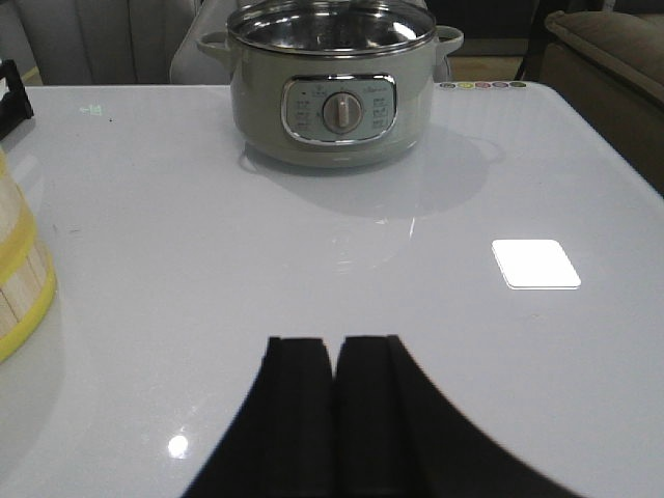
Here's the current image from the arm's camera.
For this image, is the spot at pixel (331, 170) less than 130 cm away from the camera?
Yep

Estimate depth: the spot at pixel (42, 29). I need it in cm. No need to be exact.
About 133 cm

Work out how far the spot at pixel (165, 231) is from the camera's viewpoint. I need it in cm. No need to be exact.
About 51 cm

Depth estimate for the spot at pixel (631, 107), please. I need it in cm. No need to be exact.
About 122 cm

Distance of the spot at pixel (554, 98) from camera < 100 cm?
Yep

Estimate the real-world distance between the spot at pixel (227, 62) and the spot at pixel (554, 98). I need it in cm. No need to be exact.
About 50 cm

